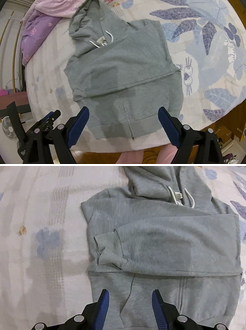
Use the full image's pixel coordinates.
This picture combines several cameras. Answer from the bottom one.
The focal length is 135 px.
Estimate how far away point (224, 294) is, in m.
0.322
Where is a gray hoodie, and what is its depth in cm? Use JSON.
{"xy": [163, 240], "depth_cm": 31.4}
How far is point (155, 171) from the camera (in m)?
0.293
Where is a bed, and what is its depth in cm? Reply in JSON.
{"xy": [27, 240], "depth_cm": 30.0}
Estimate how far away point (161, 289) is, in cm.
31.2
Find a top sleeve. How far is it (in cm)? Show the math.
Location: (174, 252)
Opposite edges: (166, 216), (169, 275)
Size in pixels = √((169 - 166)² + (275 - 216)²) = 59 px
Real size ≈ 14.5 cm
Distance = focal length · real size / size in pixels = 135 · 14.5 / 59 = 33.2 cm
